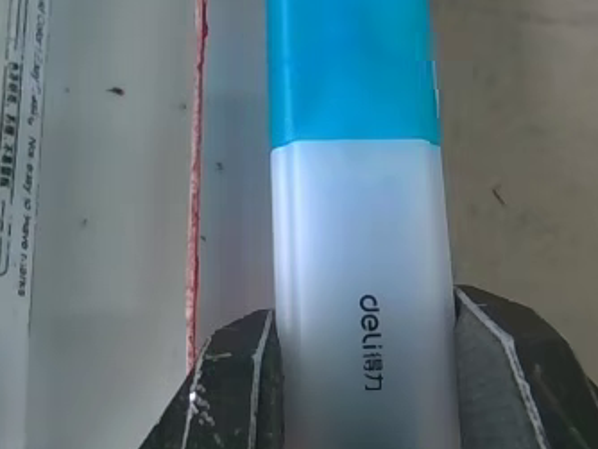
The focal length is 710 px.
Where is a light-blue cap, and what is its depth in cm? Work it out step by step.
Position in the image: (348, 77)
Edge pixels: (268, 20), (429, 16)
Span in pixels = sqrt((429 - 268)^2 + (20 - 16)^2) = 161 px
Physical span: about 2.5 cm
Depth = focal length * physical span / span in pixels = 710 * 2.5 / 161 = 11.0 cm
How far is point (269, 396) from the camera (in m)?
0.081
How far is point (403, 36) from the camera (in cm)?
10.5
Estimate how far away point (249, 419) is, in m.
0.073
